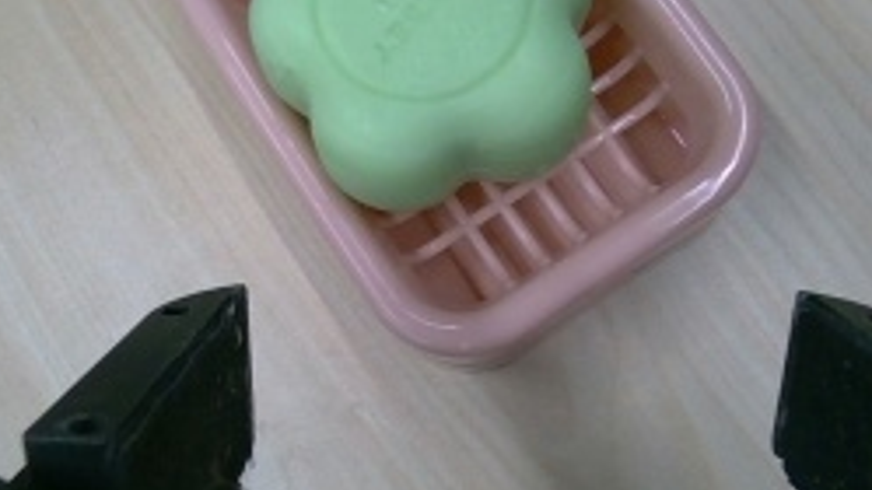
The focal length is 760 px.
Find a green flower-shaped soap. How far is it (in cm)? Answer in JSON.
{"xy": [425, 26], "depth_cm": 13.2}
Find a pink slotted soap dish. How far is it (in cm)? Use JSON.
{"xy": [611, 232], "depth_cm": 14.5}
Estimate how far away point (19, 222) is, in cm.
19.3
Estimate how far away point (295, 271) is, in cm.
18.3
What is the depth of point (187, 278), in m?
0.186
